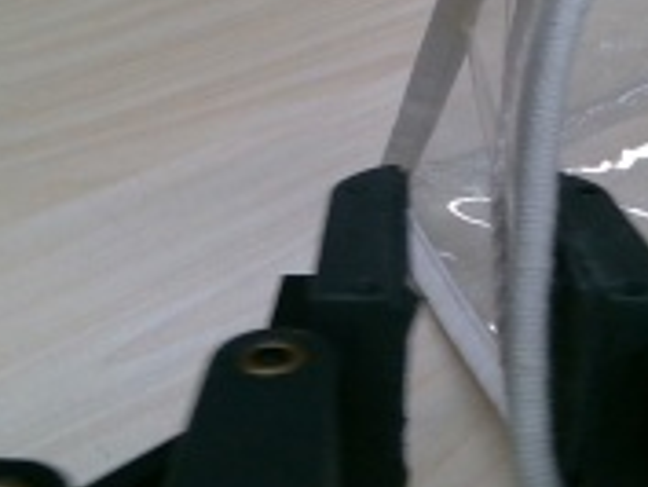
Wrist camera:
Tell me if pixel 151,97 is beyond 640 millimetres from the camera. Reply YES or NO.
NO.
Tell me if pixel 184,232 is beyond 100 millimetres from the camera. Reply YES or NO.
YES.
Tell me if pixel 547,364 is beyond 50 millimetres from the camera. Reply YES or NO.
YES.
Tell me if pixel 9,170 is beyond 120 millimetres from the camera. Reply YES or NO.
YES.
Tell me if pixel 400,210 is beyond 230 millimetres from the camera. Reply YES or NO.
NO.
